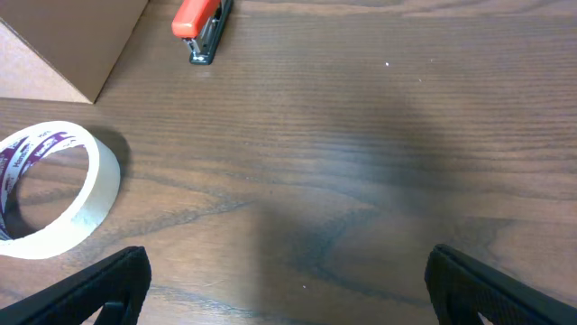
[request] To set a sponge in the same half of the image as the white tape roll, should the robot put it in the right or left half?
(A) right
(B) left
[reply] (B)
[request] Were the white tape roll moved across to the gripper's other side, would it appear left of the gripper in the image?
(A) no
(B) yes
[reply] (A)
